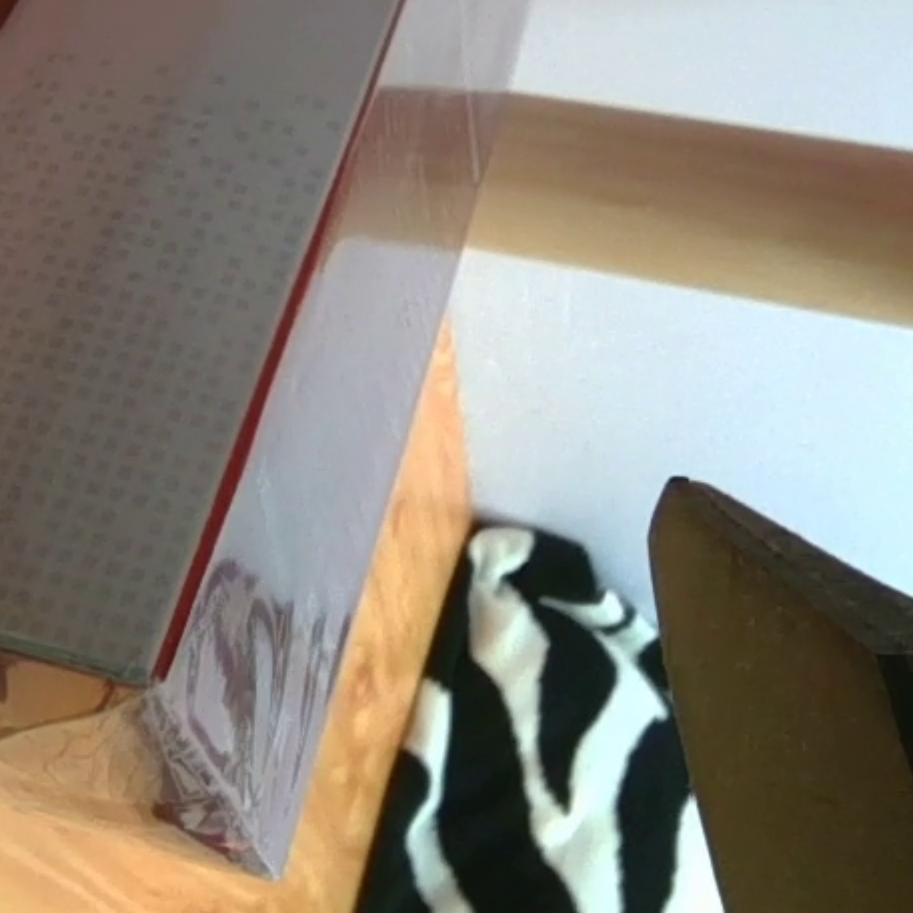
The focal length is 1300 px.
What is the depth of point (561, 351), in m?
0.562
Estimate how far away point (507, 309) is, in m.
0.546
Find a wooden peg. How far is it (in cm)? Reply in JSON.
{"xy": [855, 229], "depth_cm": 21.2}
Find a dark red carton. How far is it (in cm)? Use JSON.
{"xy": [193, 185], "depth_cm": 11.4}
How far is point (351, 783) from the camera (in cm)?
55.3
